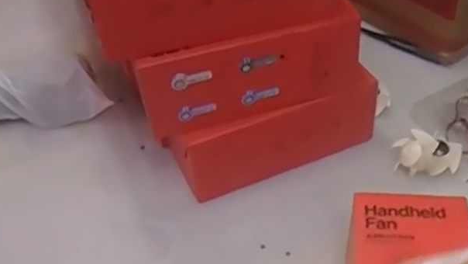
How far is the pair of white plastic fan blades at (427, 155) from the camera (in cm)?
55.2
